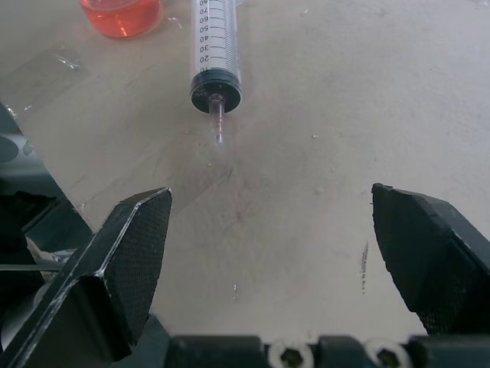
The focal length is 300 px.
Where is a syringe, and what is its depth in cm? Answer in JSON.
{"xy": [215, 74], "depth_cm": 18.8}
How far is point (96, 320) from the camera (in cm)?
6.3
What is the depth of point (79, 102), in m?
0.221
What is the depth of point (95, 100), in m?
0.220
